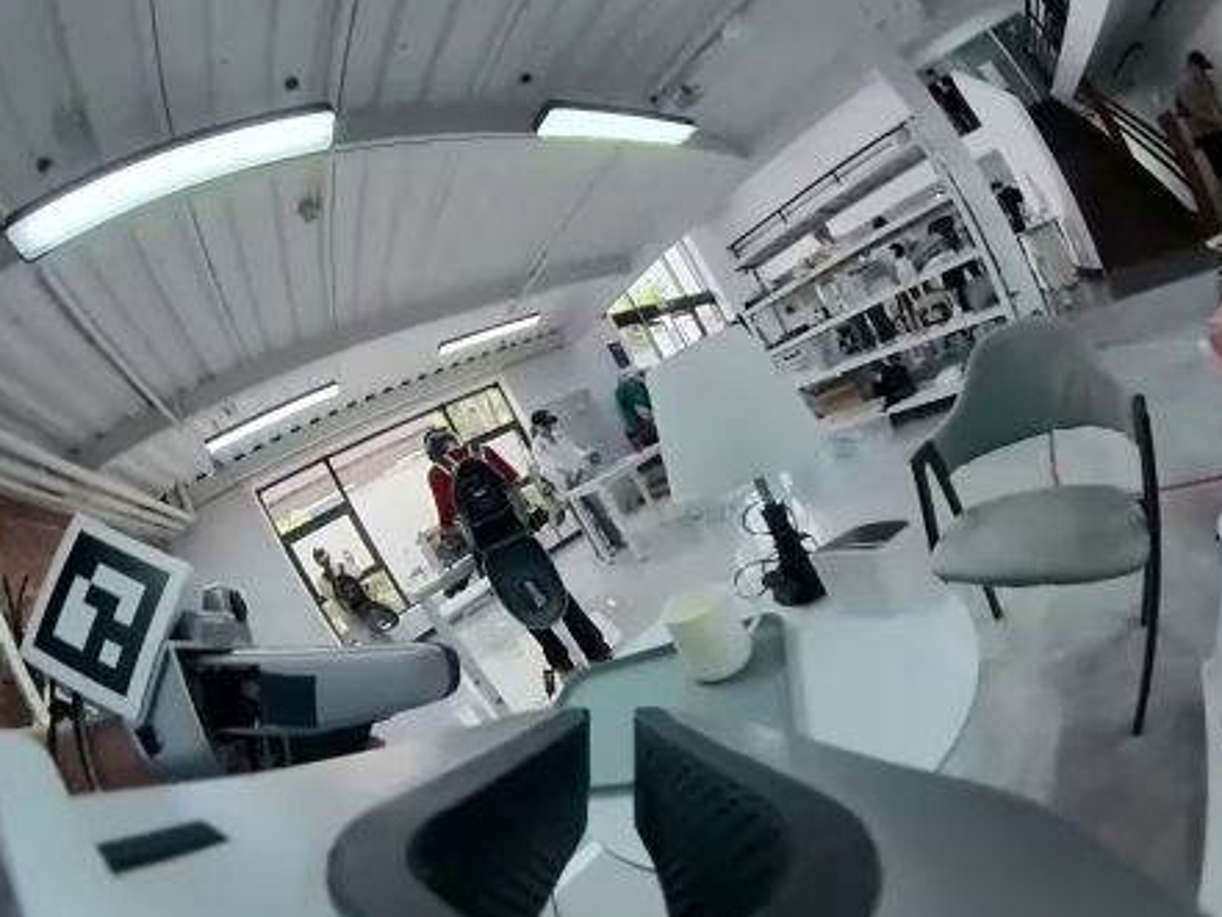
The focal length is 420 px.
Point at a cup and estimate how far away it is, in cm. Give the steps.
Position in the image: (710, 641)
Endpoints: (675, 650), (747, 614)
Apparent size = √((747 - 675)² + (650 - 614)²) = 80 px
Real size ≈ 9.2 cm
Depth = focal length × real size / apparent size = 420 × 9.2 / 80 = 48.3 cm
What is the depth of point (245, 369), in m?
2.512
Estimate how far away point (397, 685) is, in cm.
15.0
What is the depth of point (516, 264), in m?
3.398
